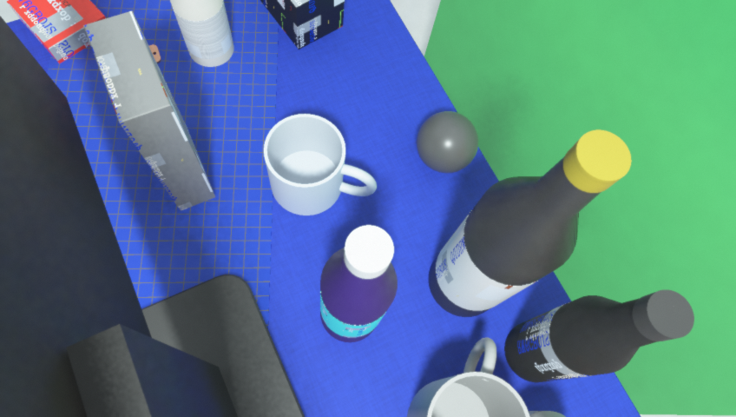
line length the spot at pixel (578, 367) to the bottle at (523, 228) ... 14 cm
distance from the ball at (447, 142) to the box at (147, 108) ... 29 cm
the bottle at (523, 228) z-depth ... 36 cm
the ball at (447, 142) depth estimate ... 56 cm
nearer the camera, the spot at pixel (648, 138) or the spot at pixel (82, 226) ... The spot at pixel (82, 226)
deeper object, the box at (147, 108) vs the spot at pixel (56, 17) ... The spot at pixel (56, 17)
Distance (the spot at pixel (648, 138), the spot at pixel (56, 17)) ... 72 cm
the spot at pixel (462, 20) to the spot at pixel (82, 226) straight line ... 79 cm
